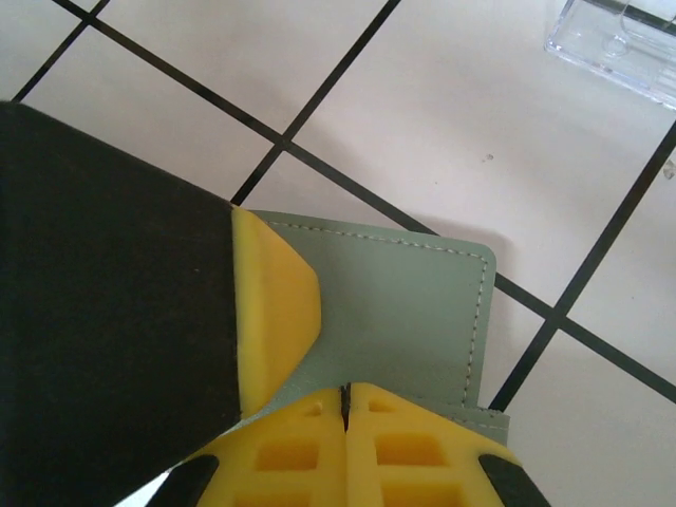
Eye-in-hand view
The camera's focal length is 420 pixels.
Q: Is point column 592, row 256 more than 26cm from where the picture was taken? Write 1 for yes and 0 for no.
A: 0
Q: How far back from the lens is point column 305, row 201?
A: 13.3cm.
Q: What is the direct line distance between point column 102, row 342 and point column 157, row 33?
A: 14.4cm.
